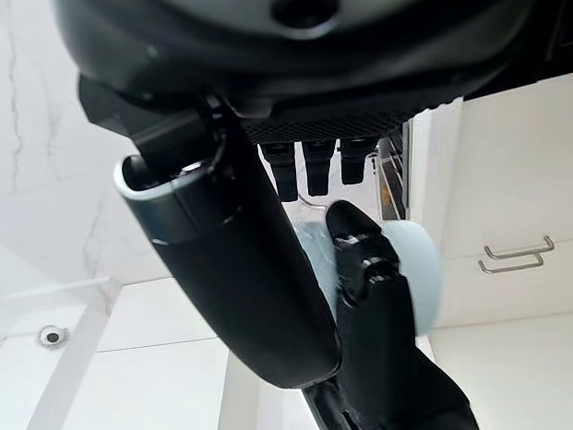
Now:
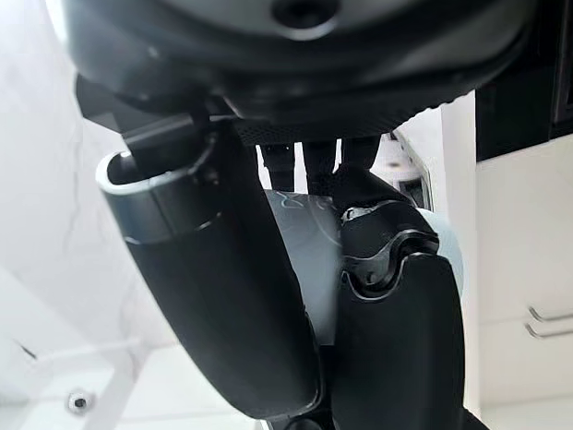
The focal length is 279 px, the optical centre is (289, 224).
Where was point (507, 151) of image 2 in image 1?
[494, 90]
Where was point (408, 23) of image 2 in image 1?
on the gripper
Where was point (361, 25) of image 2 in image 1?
on the gripper
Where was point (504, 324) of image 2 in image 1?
[460, 261]
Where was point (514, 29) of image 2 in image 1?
on the gripper
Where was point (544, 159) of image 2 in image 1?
[528, 100]
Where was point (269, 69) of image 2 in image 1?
on the gripper
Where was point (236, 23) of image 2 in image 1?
on the gripper
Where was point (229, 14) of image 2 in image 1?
on the gripper
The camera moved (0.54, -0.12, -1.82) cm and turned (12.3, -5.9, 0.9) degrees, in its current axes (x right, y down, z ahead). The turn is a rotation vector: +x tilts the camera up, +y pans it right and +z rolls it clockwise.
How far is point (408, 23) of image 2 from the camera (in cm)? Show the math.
In image 1: it moves with the camera, so can't triangulate
Estimated depth ≈ 4.4 cm
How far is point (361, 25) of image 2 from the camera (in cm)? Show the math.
In image 1: it moves with the camera, so can't triangulate
Estimated depth ≈ 4.5 cm
